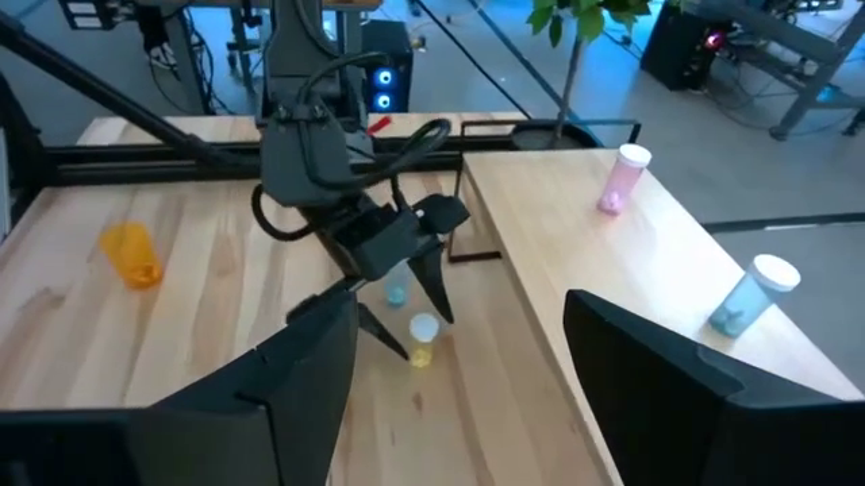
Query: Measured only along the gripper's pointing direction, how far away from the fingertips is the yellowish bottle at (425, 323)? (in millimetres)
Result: 255 millimetres
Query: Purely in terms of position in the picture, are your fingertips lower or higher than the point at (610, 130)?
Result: Lower
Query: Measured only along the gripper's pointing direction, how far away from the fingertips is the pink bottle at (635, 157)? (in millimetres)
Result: 273 millimetres
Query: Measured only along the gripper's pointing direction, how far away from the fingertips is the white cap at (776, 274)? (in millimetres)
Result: 155 millimetres
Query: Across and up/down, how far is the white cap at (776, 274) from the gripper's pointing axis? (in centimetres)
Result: Right 20.9 centimetres, down 6.1 centimetres
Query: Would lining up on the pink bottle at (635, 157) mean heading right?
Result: Yep
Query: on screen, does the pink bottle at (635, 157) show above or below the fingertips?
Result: Above
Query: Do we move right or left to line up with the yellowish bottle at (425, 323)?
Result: Left
